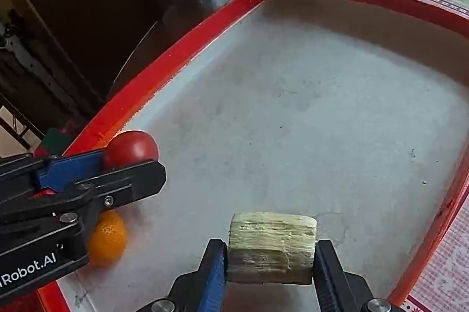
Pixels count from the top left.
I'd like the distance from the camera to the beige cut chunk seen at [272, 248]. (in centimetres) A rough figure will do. 11 cm from the camera.
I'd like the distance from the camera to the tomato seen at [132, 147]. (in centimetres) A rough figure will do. 16 cm from the camera.
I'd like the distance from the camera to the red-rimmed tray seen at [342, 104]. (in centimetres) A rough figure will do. 18 cm from the camera.
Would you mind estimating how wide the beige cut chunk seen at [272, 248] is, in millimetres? I'd estimate 31 mm.
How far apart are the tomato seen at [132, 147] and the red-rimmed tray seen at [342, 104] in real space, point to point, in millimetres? 125 mm
